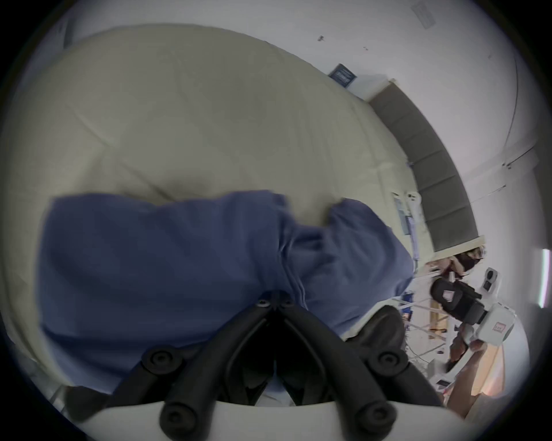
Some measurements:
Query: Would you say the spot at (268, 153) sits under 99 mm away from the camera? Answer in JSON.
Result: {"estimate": false}
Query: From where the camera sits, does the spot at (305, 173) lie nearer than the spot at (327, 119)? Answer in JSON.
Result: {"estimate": true}
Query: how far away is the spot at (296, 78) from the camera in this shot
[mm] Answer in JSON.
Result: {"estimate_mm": 367}
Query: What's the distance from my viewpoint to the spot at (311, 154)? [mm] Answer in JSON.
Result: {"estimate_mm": 259}
